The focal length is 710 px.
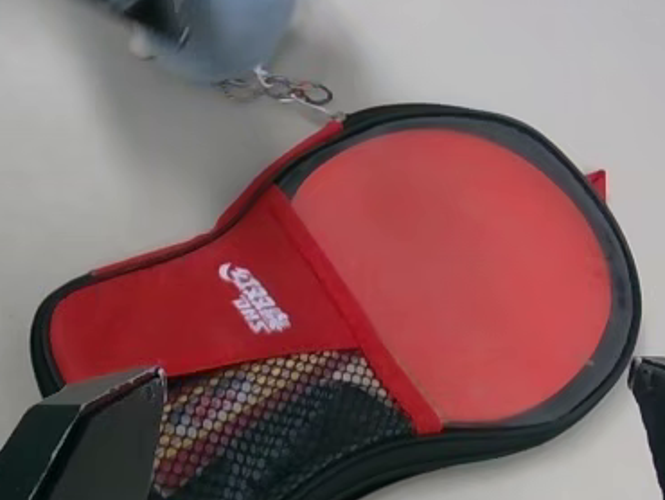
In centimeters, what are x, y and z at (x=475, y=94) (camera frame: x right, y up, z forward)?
(7.8, 8.5, 40.1)

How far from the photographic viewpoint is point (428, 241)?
330 mm

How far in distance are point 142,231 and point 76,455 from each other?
23.9cm

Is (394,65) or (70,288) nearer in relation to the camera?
(70,288)

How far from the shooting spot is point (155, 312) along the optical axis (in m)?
0.266

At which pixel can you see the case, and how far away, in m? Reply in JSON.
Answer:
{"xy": [292, 317], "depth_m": 0.282}

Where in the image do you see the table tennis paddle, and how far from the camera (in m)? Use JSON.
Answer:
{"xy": [461, 268], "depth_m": 0.327}

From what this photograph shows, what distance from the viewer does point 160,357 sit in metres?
0.256

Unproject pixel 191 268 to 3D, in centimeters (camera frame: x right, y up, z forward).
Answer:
(-5.6, -0.8, 28.2)

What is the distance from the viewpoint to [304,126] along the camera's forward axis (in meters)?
0.354

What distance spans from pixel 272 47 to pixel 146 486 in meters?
0.284

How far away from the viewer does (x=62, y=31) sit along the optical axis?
1.139 feet

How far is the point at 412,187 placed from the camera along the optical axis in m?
0.344

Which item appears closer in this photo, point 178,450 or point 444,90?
point 178,450

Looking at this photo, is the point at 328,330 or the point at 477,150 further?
the point at 477,150

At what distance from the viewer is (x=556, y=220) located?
1.175 feet

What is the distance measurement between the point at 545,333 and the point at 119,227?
0.193 meters

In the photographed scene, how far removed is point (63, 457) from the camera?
6.9 cm

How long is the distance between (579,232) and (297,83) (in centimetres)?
16.0
